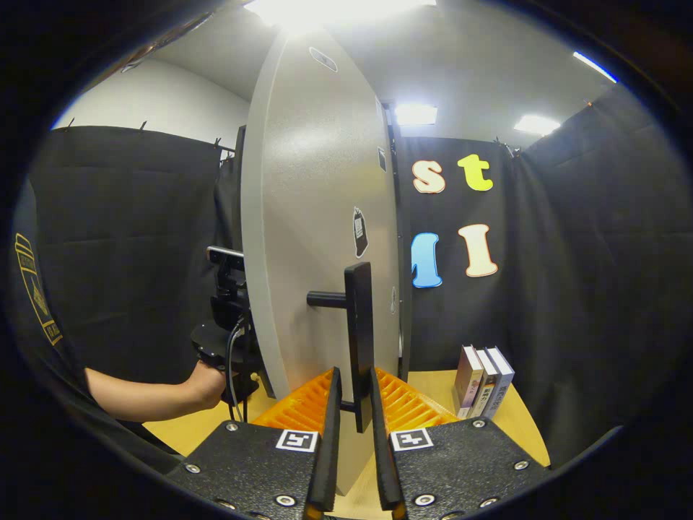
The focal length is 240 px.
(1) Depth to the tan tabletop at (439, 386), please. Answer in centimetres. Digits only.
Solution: 66.6
